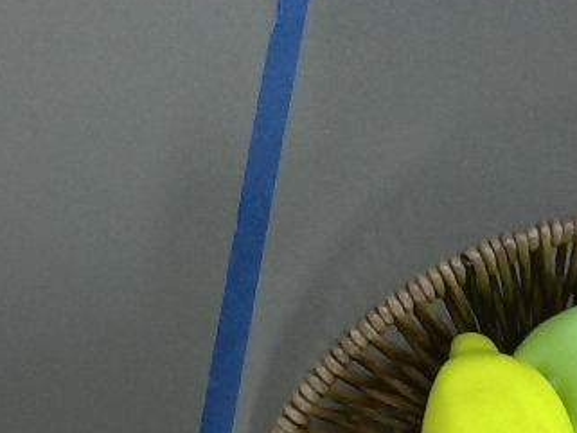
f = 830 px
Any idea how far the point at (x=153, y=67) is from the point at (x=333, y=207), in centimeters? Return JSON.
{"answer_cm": 7.1}

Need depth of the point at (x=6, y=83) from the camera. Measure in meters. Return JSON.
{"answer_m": 0.262}

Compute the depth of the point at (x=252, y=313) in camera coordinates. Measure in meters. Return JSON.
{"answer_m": 0.260}

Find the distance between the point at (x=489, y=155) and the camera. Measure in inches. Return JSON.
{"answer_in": 10.1}

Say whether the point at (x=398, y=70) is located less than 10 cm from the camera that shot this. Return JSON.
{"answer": false}

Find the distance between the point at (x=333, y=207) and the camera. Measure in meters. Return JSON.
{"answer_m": 0.258}

